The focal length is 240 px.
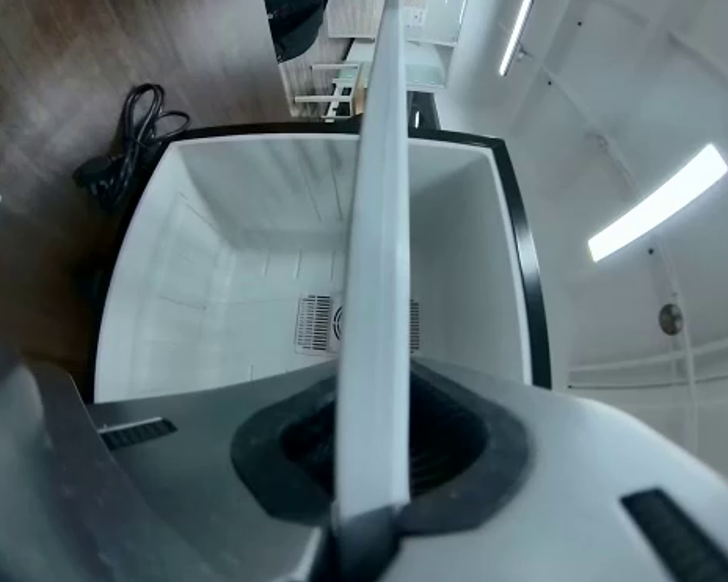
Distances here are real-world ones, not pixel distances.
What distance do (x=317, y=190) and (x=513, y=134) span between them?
4.621 metres

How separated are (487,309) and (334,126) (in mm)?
265

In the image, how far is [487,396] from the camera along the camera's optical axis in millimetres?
74

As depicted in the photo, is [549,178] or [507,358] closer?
[507,358]

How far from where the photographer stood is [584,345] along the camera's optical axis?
217.5 cm

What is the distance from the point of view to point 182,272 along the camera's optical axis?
0.279 meters

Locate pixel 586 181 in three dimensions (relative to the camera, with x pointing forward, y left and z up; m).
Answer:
(1.945, -2.715, 1.242)

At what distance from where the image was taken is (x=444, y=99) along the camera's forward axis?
136.98 inches

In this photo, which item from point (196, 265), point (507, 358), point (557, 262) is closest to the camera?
point (507, 358)

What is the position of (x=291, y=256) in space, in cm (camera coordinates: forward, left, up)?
(39.9, 12.6, 5.7)

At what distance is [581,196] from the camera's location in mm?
2082

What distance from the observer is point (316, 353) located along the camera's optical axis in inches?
14.74

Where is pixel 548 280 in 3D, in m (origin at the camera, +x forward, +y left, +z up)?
(2.446, -2.281, 0.057)

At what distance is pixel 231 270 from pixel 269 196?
0.568 ft

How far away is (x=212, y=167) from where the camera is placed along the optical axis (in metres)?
0.234

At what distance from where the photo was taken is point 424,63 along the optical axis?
2.900 metres

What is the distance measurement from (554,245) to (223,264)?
3.512 m

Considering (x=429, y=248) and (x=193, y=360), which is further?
(x=429, y=248)

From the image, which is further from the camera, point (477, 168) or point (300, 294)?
point (300, 294)

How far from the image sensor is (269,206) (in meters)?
0.309

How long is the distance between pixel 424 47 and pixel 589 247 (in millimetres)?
4093

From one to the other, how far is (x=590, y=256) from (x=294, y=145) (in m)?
3.327

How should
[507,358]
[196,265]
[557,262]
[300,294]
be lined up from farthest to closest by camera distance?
1. [557,262]
2. [300,294]
3. [196,265]
4. [507,358]
